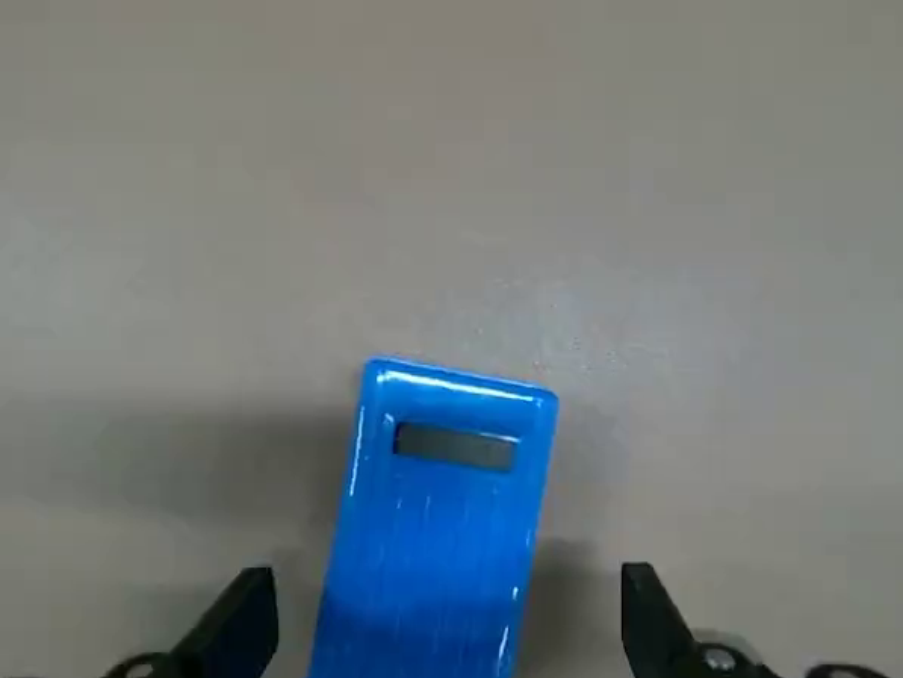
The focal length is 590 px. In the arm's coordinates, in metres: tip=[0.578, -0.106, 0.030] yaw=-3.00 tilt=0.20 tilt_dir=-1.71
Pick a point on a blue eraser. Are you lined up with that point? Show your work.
Blue eraser: pixel (418, 625)
Spot straight below the gripper: (453, 569)
Error right in the picture ≈ -0.009 m
Error up in the picture ≈ -0.012 m
Picture right, in the arm's axes = (cos(yaw), sin(yaw)) = (cos(-3.00), sin(-3.00)) = (-0.990, -0.141)
Picture up, in the arm's axes = (-sin(yaw), cos(yaw)) = (0.141, -0.990)
Move = error right * picture right + error up * picture up = -0.009 * (-0.990, -0.141) + (-0.012) * (0.141, -0.990) = (0.007, 0.013) m
New position = tip + move = (0.578, -0.106) + (0.007, 0.013) = (0.585, -0.093) m
Length of the move = sqrt(0.007^2 + 0.013^2) = 0.015 m
Lined up (within 0.02 m)? 0.015 < 0.02, so yes
